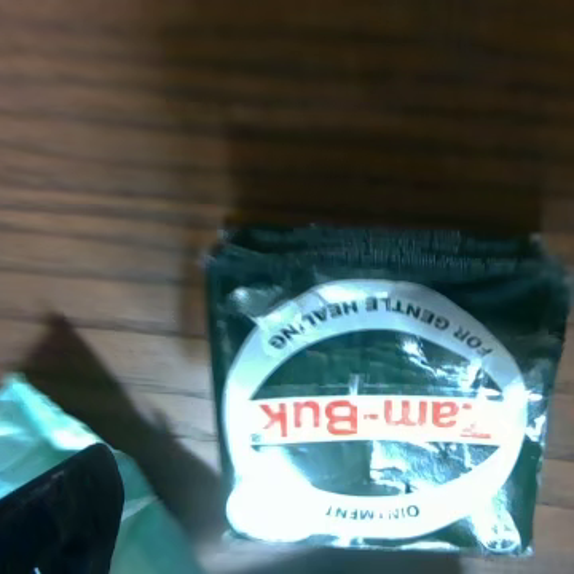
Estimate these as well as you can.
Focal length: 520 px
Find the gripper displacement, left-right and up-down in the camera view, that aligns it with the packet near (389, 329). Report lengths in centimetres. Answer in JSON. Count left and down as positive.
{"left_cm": -0.4, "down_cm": -2.6}
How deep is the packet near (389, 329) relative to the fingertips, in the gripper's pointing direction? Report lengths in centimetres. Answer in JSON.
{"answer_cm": 0.8}
